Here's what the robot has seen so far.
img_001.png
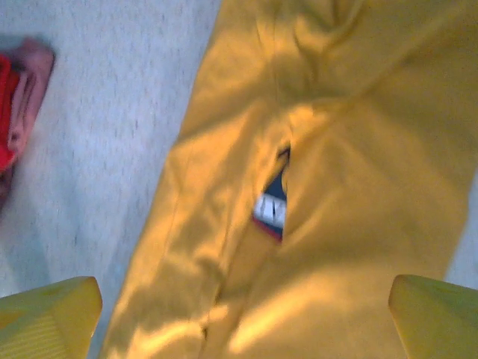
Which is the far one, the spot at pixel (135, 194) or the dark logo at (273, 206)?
spot at pixel (135, 194)
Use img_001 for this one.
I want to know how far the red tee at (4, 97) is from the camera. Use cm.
31.9
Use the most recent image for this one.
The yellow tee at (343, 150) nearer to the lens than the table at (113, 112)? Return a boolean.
true
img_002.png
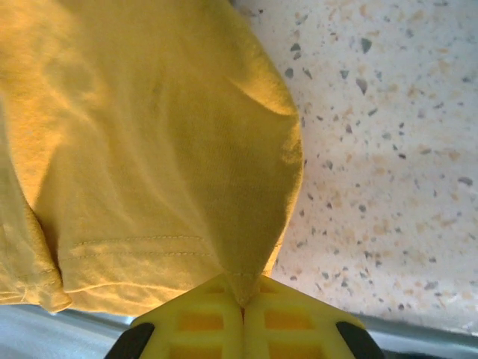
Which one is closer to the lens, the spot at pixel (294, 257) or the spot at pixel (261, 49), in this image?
spot at pixel (261, 49)
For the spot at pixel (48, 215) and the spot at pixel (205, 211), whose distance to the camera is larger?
spot at pixel (48, 215)
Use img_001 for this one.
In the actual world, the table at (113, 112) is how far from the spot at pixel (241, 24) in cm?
16.5
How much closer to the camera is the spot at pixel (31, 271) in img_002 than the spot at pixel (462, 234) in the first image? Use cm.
6.5
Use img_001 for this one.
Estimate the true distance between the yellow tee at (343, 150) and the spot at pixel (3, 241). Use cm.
39.5
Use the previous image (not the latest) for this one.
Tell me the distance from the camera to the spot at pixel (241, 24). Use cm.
27.2
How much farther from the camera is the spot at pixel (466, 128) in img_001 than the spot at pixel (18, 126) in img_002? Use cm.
9.5
